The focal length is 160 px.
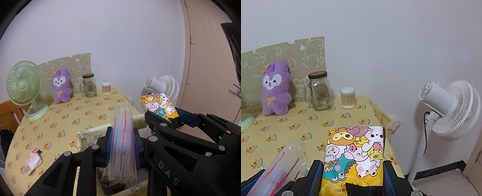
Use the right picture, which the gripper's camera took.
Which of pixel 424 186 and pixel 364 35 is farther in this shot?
pixel 424 186

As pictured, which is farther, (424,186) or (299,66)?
(424,186)

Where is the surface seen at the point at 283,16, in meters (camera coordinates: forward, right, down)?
(0.551, -0.317, -0.358)

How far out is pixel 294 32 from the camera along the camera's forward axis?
23.15 inches

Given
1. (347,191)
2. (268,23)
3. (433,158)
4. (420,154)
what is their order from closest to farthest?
(347,191) → (268,23) → (420,154) → (433,158)

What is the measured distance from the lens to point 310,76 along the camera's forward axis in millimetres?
561

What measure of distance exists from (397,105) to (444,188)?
2.705ft

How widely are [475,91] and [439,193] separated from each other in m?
0.845

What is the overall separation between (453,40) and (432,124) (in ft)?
1.520

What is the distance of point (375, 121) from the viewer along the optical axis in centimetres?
51.0

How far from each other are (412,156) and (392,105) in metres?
0.421

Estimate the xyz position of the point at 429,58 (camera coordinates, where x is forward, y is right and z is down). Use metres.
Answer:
(0.722, 0.336, -0.205)

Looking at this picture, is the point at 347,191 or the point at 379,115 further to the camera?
the point at 379,115

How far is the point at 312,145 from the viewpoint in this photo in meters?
0.399

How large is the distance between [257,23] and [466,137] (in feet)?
4.733

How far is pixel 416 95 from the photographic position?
2.575ft

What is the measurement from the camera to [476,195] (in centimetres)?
83.3

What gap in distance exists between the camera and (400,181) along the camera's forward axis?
0.281 feet

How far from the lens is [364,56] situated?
67.7 centimetres

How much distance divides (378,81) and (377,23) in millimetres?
262

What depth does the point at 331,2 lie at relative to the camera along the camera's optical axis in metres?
0.571

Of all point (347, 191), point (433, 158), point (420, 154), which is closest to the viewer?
point (347, 191)

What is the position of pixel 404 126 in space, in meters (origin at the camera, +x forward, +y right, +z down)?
(0.840, 0.238, 0.152)
